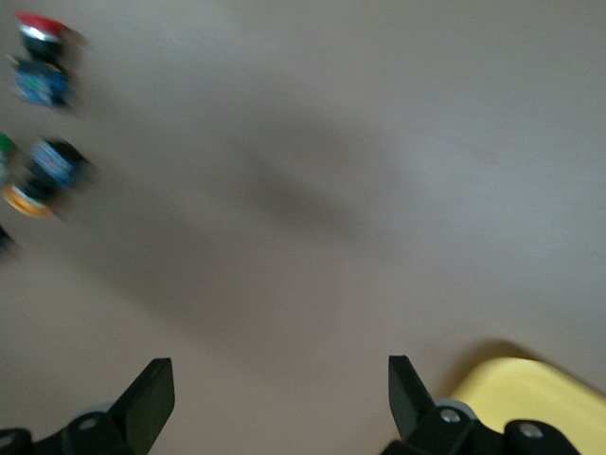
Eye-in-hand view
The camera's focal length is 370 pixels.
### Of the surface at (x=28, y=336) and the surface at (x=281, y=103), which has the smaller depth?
surface at (x=281, y=103)

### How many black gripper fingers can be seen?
There are two black gripper fingers.

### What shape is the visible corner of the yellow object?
Rounded

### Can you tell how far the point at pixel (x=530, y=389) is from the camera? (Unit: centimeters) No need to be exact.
34

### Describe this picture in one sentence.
A blurry view from a gripper shows its two black fingers over a plain greyish surface, with a yellow object at the lower right and some small colourful items along the left edge.

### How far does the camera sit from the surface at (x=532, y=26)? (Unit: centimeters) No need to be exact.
29

